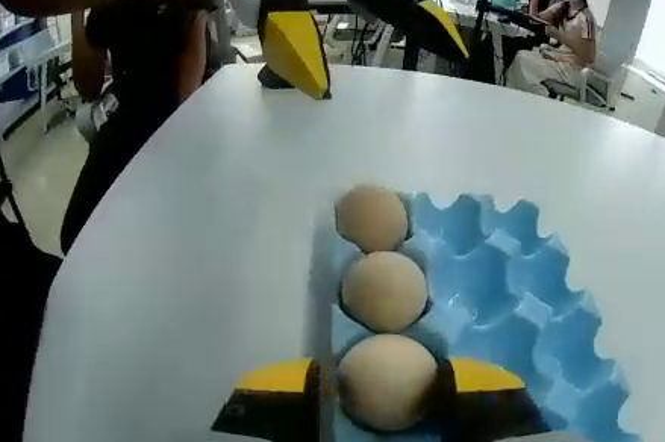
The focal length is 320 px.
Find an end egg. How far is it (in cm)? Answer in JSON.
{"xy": [370, 215], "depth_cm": 17.1}
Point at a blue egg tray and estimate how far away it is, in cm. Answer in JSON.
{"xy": [514, 292], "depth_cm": 15.3}
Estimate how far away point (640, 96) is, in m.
2.127
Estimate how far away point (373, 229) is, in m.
0.171
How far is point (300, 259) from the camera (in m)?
0.197
